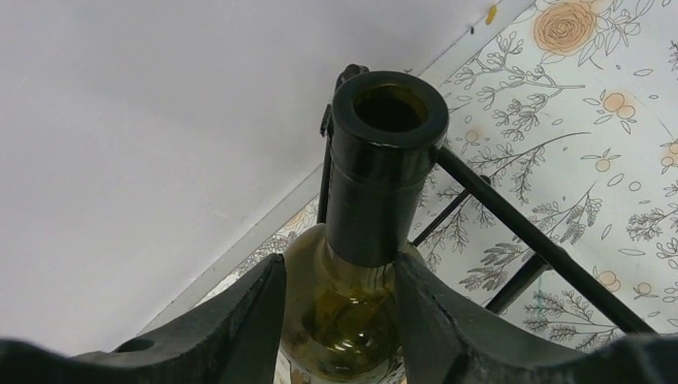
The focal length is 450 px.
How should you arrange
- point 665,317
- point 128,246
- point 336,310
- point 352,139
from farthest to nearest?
point 128,246
point 665,317
point 336,310
point 352,139

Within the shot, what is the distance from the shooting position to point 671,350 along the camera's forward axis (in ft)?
0.106

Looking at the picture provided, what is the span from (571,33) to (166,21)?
0.265 meters

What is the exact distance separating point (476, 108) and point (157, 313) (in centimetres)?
38.1

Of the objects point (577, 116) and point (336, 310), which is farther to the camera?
point (577, 116)

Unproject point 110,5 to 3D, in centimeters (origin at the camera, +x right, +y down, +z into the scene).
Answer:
(-9.7, -7.9, 19.3)

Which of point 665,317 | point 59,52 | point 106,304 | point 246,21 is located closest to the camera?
point 59,52

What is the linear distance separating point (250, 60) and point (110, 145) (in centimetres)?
9.3

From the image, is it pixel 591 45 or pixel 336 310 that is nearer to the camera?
pixel 336 310

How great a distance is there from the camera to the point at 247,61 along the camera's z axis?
26.0 centimetres

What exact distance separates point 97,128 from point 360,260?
175mm

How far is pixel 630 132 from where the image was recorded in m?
0.286

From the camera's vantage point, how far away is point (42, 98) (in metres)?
0.210

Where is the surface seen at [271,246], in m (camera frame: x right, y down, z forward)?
(-0.062, 0.051, 0.413)

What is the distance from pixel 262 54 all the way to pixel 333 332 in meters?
0.169

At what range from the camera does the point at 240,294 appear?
104 mm

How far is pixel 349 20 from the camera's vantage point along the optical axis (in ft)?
0.910

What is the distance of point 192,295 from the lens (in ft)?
1.495

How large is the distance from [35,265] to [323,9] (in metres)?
0.256

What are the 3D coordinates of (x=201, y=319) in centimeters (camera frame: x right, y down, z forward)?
(-2.8, 2.6, 9.0)

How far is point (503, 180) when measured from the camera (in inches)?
12.62

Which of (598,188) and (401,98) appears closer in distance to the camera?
(401,98)

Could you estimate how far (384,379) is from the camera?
0.599 ft
